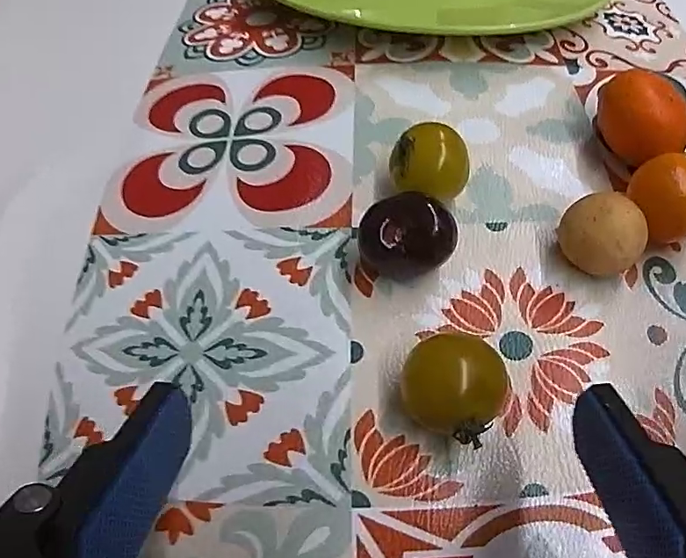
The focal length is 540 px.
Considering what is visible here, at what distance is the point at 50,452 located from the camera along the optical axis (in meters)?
0.147

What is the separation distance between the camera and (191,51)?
24.5 cm

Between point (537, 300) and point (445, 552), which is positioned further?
point (537, 300)

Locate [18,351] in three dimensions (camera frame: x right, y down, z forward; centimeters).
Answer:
(-11.5, 2.7, 16.5)

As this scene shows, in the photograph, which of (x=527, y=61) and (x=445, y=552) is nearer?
(x=445, y=552)

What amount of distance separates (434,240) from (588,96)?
122 mm

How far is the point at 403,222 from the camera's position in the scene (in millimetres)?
154

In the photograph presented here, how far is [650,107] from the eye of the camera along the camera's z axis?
164 mm

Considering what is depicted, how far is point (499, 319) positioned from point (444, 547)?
7.1cm

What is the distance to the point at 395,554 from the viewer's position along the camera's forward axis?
0.128 meters

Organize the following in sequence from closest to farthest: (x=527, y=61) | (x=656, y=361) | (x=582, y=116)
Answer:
(x=656, y=361) → (x=582, y=116) → (x=527, y=61)

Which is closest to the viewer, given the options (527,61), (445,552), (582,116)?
(445,552)

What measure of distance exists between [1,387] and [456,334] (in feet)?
0.498

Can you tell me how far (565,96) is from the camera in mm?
212

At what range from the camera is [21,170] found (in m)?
0.212

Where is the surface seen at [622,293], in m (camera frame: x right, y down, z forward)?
(0.092, 0.006, 0.161)

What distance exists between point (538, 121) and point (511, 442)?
0.132 m

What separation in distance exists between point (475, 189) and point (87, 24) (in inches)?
9.99

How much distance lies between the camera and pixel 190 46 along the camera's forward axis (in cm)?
24.8

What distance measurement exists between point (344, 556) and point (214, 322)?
8.1 cm

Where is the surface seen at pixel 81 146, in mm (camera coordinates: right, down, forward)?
(-118, -57, 216)

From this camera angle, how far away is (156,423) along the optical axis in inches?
4.14
